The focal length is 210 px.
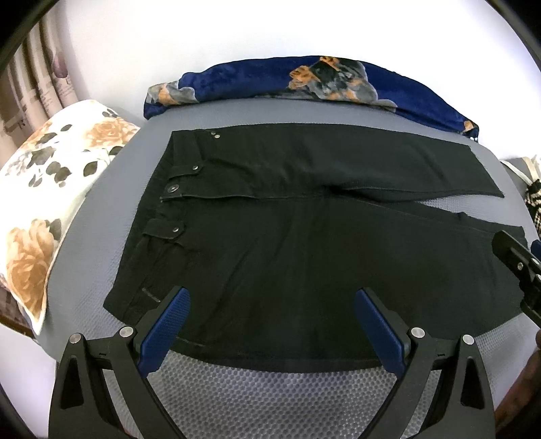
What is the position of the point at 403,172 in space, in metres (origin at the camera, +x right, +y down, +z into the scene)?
(0.221, -0.094, 0.290)

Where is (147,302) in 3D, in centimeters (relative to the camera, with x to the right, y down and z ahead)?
(-13.4, 8.1, 18.8)

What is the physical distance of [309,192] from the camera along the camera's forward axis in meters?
0.259

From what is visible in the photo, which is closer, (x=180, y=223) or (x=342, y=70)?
(x=180, y=223)

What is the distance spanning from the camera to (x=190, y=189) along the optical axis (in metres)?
0.269

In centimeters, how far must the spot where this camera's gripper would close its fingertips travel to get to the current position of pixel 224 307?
8.7

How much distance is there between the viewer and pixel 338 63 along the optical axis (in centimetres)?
36.8

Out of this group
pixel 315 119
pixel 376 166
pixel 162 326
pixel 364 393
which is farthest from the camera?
pixel 315 119

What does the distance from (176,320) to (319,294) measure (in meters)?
0.142

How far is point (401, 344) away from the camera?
0.198ft

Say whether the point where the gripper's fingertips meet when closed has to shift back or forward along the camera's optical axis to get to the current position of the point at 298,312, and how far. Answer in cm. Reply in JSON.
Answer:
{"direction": "forward", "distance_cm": 5.6}

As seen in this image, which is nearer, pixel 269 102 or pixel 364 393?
pixel 364 393

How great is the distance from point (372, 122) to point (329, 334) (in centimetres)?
44.1

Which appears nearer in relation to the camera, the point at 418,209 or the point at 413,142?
the point at 418,209

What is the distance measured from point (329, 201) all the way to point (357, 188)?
43 millimetres

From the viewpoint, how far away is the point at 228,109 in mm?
440

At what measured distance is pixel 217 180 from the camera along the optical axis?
27.7cm

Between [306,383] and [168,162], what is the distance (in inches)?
14.55

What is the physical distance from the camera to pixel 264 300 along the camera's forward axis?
7.64 inches

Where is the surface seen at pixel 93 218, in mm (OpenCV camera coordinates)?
(-323, -18, 277)

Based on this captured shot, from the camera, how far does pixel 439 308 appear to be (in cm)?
17.0

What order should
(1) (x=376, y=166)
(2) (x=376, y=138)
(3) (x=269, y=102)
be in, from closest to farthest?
1. (1) (x=376, y=166)
2. (2) (x=376, y=138)
3. (3) (x=269, y=102)

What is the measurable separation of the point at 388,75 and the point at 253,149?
41.8cm

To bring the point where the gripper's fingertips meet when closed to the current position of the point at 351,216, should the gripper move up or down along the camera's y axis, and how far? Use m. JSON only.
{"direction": "up", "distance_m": 0.049}

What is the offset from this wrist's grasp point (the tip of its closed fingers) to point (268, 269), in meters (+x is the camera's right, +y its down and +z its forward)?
(-0.002, 0.008, 0.081)

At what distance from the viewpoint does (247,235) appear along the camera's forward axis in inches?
9.18

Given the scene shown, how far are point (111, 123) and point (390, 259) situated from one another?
2.421ft
